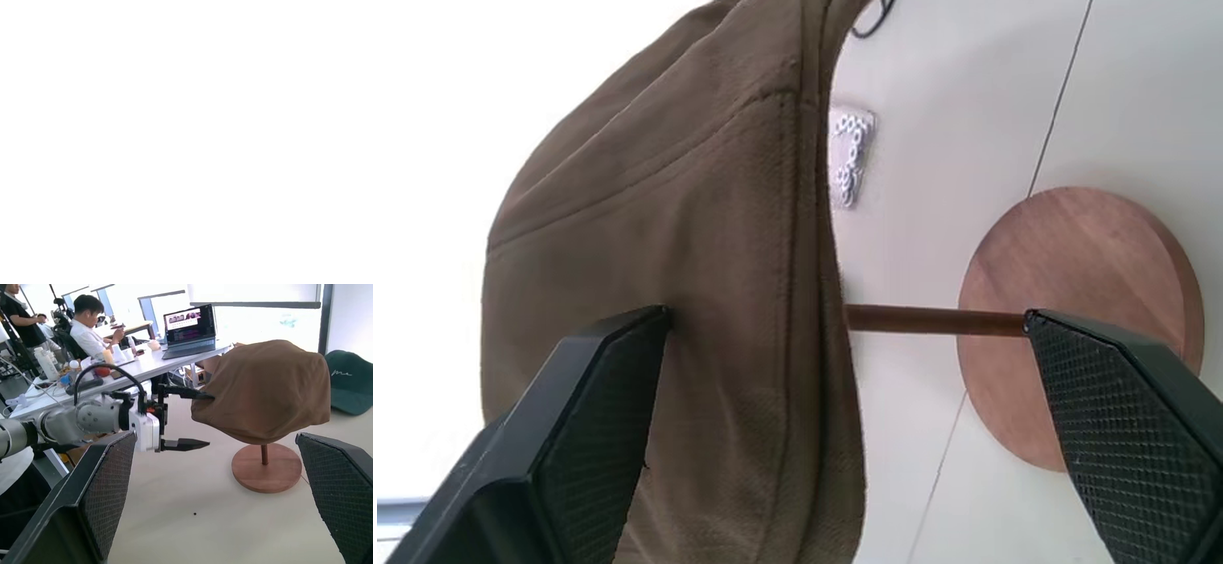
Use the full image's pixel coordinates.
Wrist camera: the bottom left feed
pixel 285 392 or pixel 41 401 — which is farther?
pixel 41 401

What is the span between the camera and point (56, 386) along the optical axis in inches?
51.05

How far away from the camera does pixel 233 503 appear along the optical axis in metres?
0.41

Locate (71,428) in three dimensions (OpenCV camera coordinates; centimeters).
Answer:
(-18.5, 0.8, 37.8)

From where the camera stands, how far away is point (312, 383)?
311mm

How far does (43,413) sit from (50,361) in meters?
1.14

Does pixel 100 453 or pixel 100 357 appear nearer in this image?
pixel 100 453

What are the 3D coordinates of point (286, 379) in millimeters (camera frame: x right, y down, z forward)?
(140, -60, 308)

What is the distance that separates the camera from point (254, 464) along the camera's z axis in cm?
46.9

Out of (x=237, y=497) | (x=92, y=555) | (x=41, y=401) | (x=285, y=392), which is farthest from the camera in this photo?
(x=41, y=401)

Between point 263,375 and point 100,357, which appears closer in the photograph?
point 263,375

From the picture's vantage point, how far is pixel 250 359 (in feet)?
1.09

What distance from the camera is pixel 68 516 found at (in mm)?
57

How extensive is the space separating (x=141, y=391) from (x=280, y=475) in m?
0.31

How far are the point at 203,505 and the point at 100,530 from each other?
382 millimetres

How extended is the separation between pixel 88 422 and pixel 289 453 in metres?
0.39

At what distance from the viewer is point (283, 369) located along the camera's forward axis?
0.31 metres

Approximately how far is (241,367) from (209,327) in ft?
3.67

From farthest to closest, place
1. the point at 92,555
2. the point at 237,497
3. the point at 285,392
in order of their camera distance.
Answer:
1. the point at 237,497
2. the point at 285,392
3. the point at 92,555

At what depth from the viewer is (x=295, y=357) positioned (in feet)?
1.02

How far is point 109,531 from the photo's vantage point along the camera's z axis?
7.2 centimetres

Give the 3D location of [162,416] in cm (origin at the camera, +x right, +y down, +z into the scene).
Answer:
(-3.2, -1.1, 35.6)
